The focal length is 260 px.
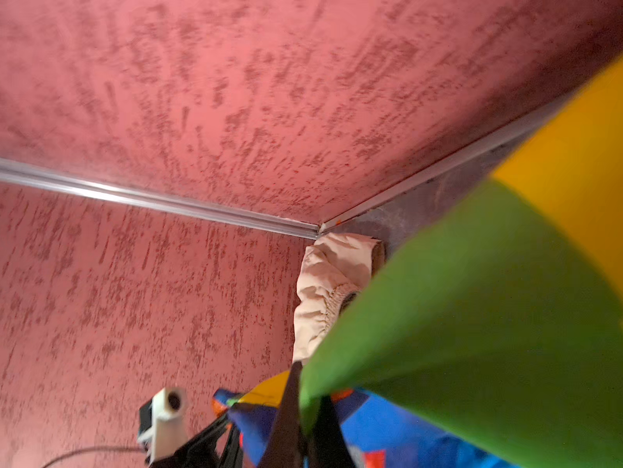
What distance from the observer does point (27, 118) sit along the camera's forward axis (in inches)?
14.23

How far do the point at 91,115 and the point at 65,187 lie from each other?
0.340 metres

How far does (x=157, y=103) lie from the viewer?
32.4 centimetres

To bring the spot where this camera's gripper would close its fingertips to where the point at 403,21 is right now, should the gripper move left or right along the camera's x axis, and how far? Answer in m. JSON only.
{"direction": "right", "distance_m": 0.084}

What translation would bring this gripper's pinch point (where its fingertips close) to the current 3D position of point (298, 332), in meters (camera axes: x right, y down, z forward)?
(-0.029, 0.168, 0.531)

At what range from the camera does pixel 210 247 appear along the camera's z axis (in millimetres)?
710

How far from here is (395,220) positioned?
48.9 cm

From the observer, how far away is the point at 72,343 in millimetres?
540

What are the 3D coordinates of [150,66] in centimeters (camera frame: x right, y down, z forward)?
(-17.4, -16.9, 27.1)

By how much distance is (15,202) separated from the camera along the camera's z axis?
21.25 inches

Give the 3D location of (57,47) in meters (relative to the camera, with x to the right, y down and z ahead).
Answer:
(-0.258, -0.177, 0.251)

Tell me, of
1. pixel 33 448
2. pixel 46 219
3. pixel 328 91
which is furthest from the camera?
pixel 46 219

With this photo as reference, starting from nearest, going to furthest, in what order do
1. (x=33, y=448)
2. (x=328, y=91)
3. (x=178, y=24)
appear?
1. (x=178, y=24)
2. (x=328, y=91)
3. (x=33, y=448)

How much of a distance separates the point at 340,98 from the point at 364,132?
7.3 centimetres

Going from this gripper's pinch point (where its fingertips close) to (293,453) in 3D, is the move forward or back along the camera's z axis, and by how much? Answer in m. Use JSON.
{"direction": "back", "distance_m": 0.035}

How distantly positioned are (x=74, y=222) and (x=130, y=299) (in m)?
0.208

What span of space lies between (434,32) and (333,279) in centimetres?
39.4

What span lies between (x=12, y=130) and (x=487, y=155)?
0.705 metres

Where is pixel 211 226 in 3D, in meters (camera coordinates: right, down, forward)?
(-0.281, -0.020, 0.721)

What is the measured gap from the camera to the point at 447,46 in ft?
0.816

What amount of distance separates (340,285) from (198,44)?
1.327 feet

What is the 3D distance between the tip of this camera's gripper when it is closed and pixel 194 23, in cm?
27.9

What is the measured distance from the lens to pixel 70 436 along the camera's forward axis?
0.511 metres

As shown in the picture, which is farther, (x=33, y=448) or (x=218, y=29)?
(x=33, y=448)

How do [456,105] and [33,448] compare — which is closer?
[456,105]

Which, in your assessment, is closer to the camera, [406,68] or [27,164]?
[406,68]

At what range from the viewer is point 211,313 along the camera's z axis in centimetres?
67.6
